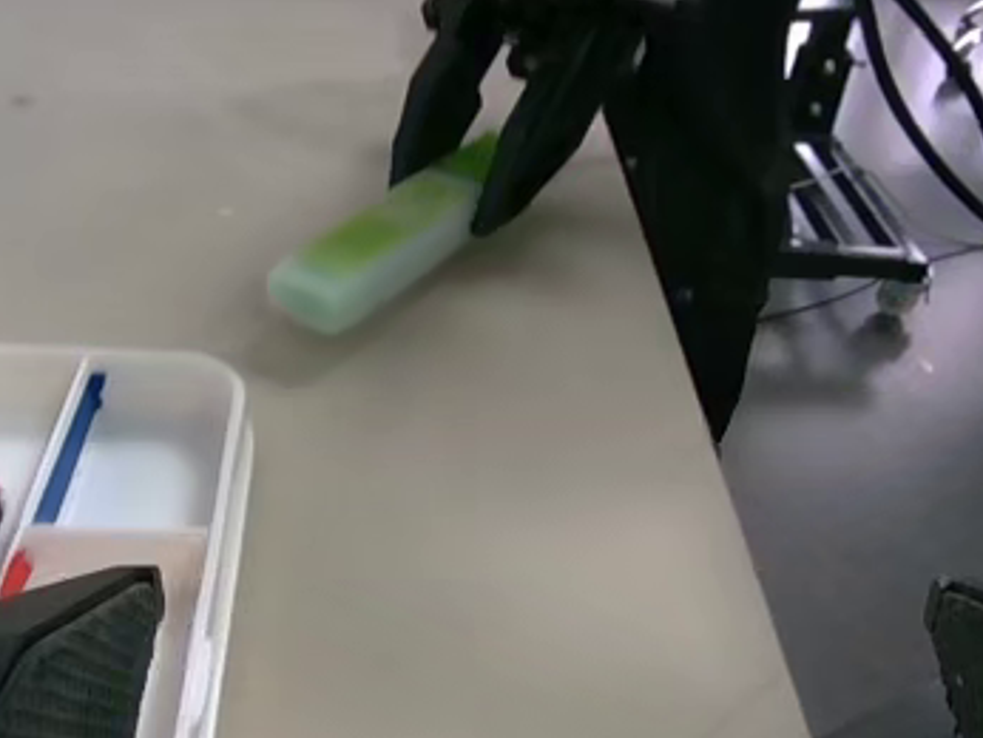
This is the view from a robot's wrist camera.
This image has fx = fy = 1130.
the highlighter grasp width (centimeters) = 2.6
